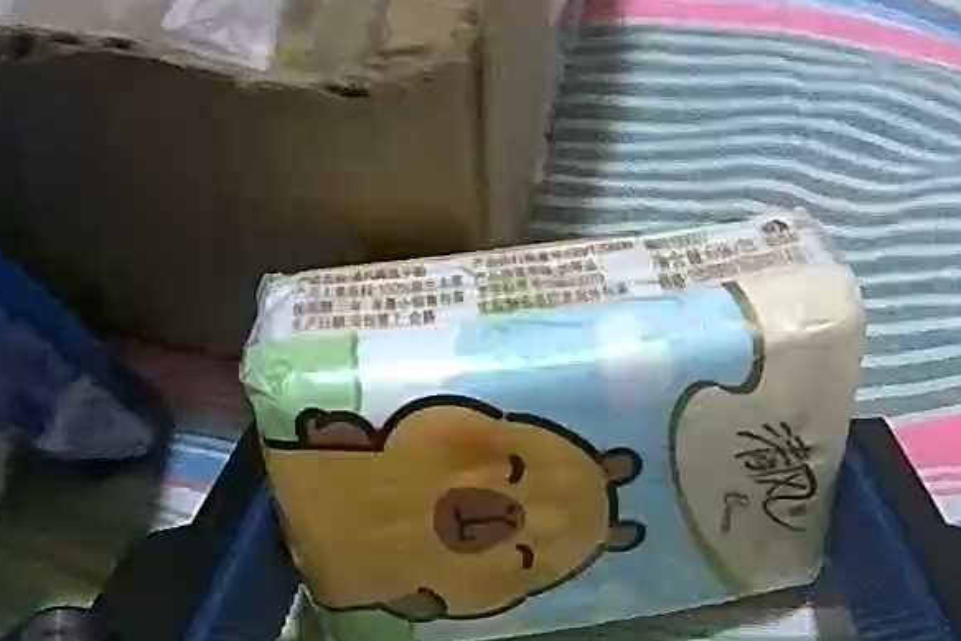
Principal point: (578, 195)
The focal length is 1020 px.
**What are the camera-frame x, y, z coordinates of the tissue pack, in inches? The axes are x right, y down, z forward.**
(-0.1, 1.0, 3.9)

